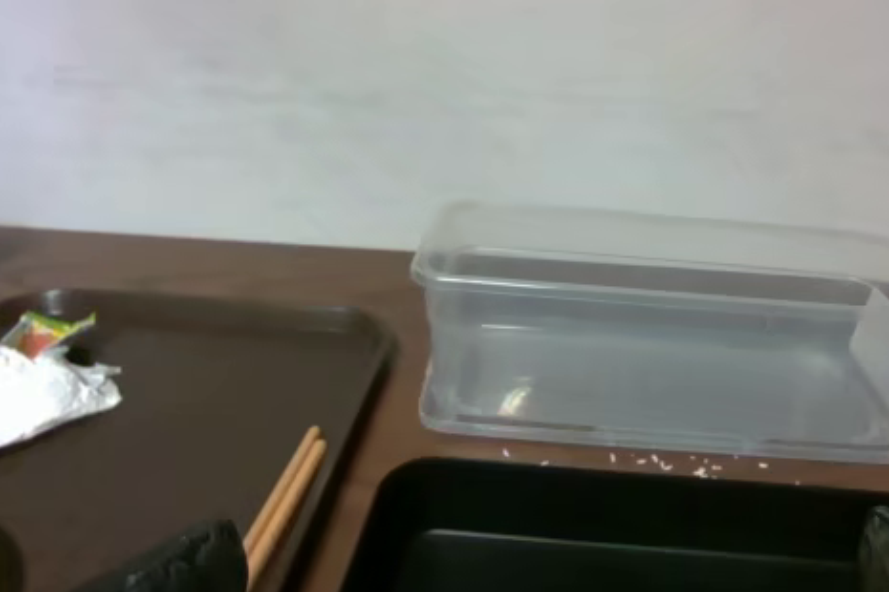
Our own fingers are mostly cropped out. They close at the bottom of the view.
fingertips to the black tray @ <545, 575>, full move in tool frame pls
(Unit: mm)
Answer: 3mm right; 151mm down; 149mm forward
